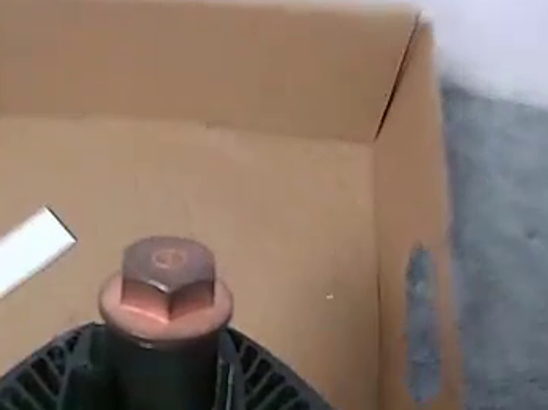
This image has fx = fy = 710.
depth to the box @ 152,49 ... 25.6cm
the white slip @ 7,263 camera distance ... 25.7cm
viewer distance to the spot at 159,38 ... 25.2cm
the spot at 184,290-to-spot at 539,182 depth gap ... 19.8cm
